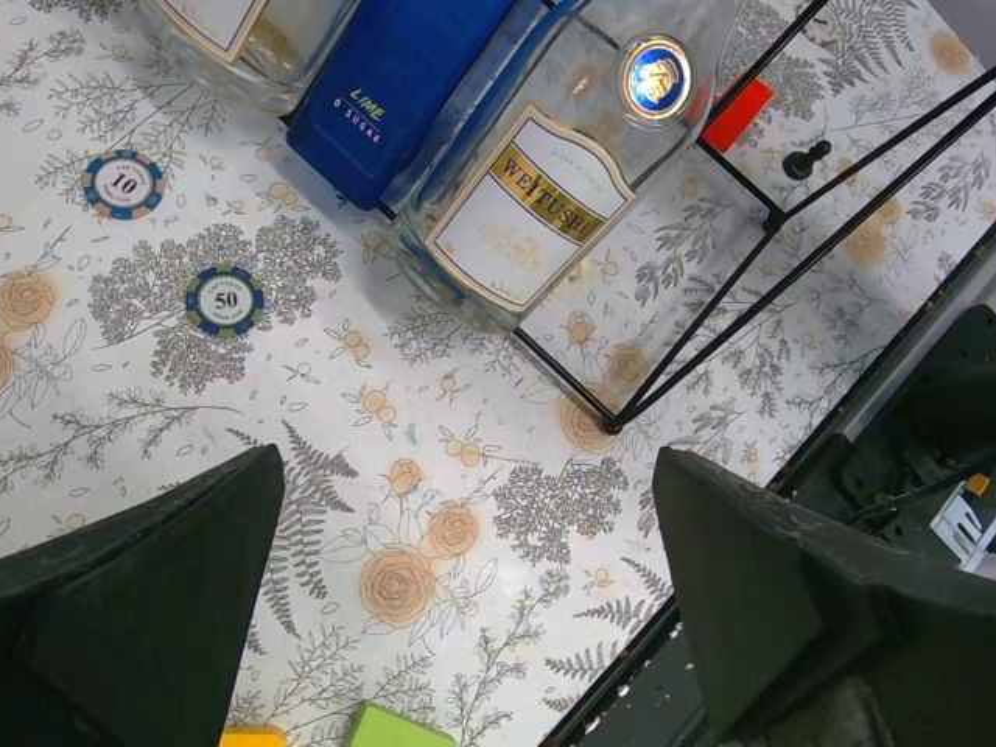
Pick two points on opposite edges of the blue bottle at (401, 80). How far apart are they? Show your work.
Real span ~ 5.7 cm
Endpoints: (339, 40), (441, 106)
Span in pixels = sqrt((441 - 339)**2 + (106 - 40)**2) = 121 px
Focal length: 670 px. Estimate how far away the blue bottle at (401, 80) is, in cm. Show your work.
Distance from the camera = focal length * real span / span in pixels = 670 * 5.7 / 121 = 31.6 cm
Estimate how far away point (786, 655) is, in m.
0.089
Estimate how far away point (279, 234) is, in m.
0.375
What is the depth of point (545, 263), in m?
0.311
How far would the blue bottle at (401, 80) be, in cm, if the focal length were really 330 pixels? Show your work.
Distance from the camera = focal length * real span / span in pixels = 330 * 5.7 / 121 = 15.5 cm
